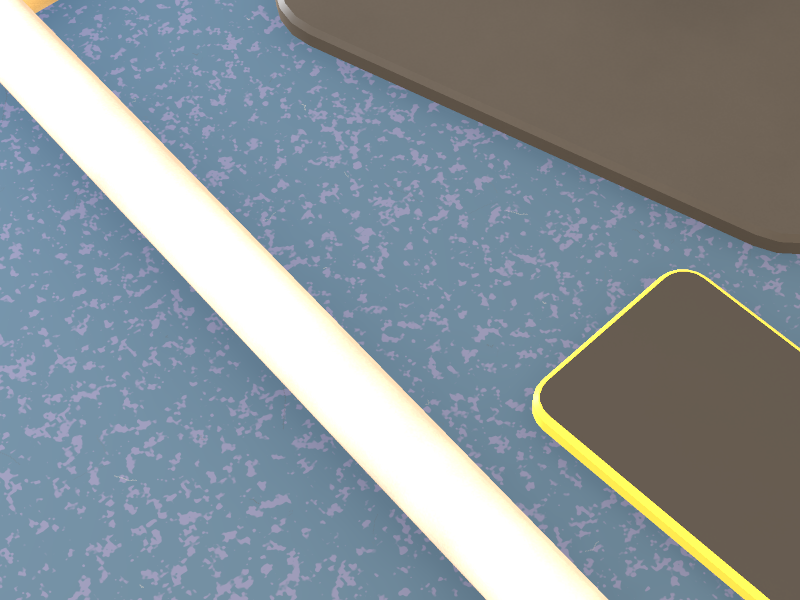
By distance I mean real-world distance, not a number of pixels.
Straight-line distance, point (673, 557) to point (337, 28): 22.3 cm.
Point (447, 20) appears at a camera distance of 69.5 cm.
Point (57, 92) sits 65.8 cm from the camera.
